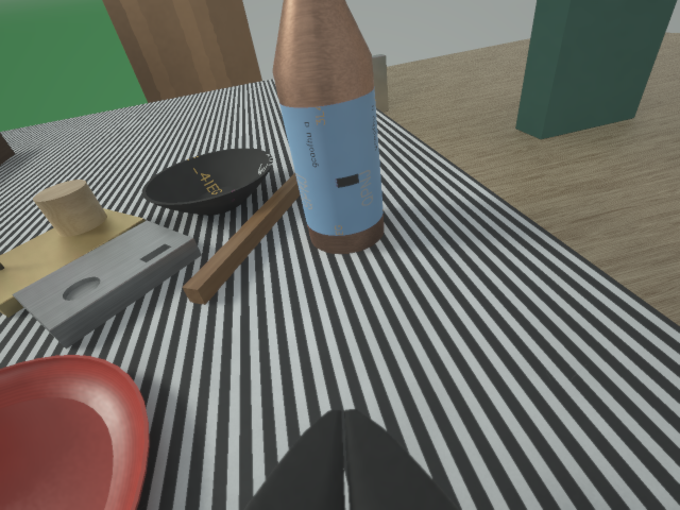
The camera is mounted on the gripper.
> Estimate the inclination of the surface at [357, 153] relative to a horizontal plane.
90°
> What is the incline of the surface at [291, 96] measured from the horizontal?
90°
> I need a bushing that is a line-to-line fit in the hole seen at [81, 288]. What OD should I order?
2.1 cm
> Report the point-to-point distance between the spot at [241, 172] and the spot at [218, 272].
15.0 cm
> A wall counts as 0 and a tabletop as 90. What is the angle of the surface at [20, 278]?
90°
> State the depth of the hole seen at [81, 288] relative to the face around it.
0.3 cm
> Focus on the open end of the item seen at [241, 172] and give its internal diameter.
10.5 cm
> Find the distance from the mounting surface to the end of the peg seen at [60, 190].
3.2 cm
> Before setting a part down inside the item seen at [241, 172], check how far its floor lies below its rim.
2.5 cm
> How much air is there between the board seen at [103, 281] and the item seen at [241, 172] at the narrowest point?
1.4 cm
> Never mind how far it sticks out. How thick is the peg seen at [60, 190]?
3.8 cm
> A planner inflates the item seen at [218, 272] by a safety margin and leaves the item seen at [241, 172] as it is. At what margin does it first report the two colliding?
1.4 cm
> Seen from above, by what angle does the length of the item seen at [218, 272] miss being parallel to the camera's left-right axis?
71°
